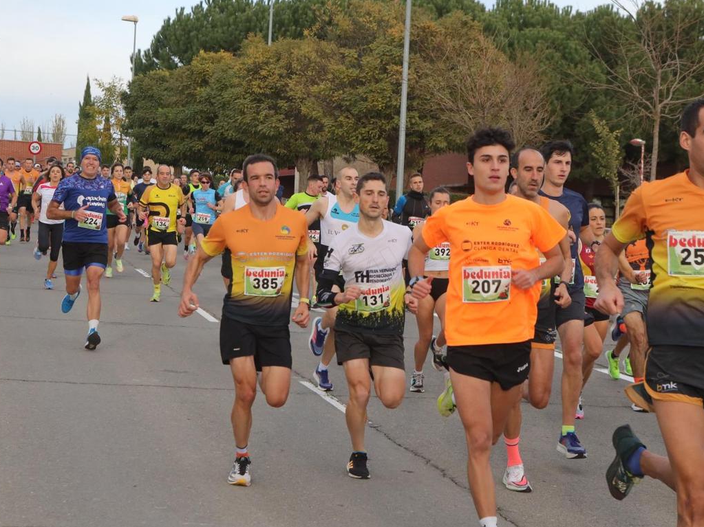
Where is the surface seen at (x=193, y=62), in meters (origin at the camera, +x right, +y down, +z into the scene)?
(-8.52, -10.82, 58.16)

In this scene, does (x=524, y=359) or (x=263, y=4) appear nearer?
(x=524, y=359)

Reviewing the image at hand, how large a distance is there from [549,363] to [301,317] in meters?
1.56

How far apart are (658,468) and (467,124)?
30.5 metres

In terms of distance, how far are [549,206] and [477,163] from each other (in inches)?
67.7

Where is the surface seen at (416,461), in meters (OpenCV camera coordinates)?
(0.41, 1.28, 6.92)

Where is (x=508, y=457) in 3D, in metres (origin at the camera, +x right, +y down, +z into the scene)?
(0.93, 1.16, 6.39)

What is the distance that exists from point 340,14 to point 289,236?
36013 mm

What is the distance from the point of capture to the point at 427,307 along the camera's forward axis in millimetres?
9410

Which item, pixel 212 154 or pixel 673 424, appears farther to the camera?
pixel 212 154

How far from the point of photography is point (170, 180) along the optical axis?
16798 mm

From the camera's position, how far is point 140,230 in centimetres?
2814

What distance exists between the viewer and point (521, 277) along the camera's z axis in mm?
5179

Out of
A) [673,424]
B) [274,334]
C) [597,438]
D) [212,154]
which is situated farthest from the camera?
[212,154]

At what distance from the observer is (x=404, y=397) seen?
9258 mm

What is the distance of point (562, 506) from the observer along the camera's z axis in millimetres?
5946

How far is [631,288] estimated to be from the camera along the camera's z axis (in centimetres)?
883

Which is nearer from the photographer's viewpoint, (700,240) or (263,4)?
(700,240)

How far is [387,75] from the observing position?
125 ft

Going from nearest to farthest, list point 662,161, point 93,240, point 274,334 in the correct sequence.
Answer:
1. point 274,334
2. point 93,240
3. point 662,161

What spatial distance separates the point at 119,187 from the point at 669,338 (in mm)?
20672

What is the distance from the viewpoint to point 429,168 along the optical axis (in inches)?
2338

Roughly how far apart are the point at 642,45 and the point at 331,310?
2985cm
